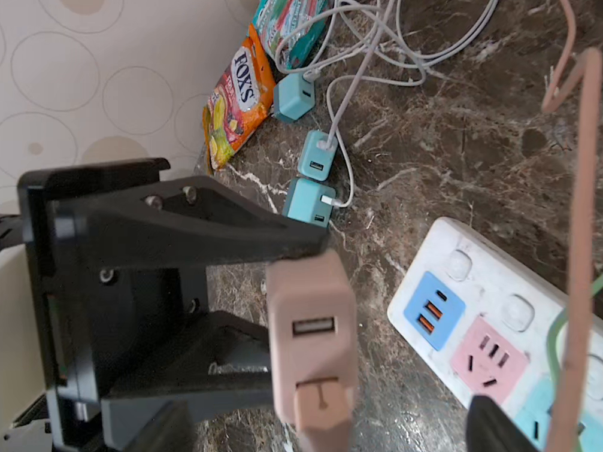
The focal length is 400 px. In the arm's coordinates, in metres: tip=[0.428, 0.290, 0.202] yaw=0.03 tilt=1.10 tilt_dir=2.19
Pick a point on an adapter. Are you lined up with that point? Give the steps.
Adapter: pixel (311, 325)
Where the gripper would land if it went straight down: (560, 385)
Gap right in the image ≈ -0.014 m
Gap up in the image ≈ 0.020 m
Image right, in the arm's axes = (cos(yaw), sin(yaw)) = (cos(0.03), sin(0.03)) = (1.000, 0.030)
Image up, in the arm's axes = (-sin(yaw), cos(yaw)) = (-0.030, 1.000)
Move = gap right * image right + gap up * image up = -0.014 * (1.000, 0.030) + 0.020 * (-0.030, 1.000) = (-0.015, 0.020) m
Goal = tip + move = (0.428, 0.290) + (-0.015, 0.020) = (0.413, 0.310) m
Distance to move = sqrt((-0.015)^2 + 0.020^2) = 0.025 m
Lined up (within 0.02 m)? 0.025 >= 0.02, so no
